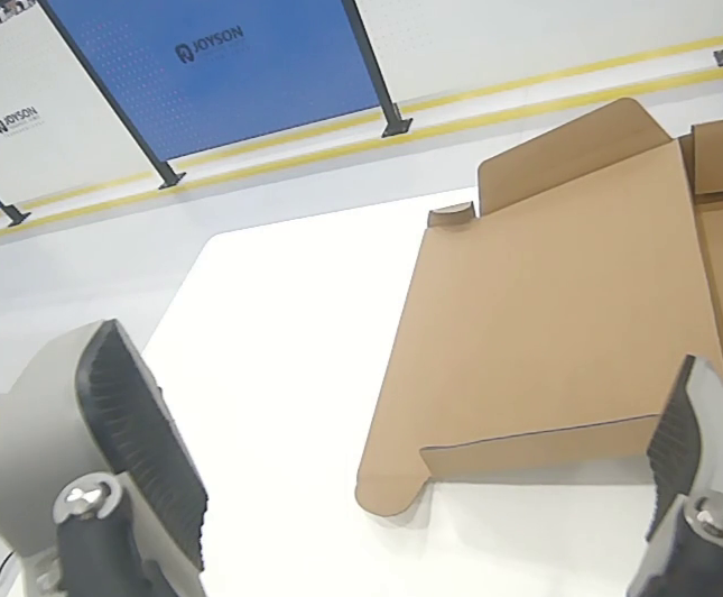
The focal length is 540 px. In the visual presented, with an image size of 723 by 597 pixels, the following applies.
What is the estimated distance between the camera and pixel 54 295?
2.957 meters

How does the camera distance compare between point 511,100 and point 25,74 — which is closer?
point 511,100

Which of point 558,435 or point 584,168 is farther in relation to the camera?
point 584,168

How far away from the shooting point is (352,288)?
1.960 feet

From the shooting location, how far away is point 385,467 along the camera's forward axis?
0.416m

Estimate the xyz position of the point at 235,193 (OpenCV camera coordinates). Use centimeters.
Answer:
(-66.2, -55.3, 293.5)

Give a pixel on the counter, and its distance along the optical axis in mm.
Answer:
[284, 343], 578 mm

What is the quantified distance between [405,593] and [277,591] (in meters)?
0.101

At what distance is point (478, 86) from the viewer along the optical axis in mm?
2547

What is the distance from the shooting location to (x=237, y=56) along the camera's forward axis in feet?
9.012

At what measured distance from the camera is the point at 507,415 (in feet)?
1.239

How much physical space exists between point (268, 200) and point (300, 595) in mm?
2481

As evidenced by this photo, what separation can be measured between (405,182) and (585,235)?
1937mm

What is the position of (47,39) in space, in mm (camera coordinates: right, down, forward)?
(-1675, -1378, 2993)

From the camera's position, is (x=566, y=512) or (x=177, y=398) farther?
(x=177, y=398)

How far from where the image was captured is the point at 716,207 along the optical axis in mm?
470

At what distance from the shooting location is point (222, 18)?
8.588 feet

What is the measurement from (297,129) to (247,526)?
2.805 metres
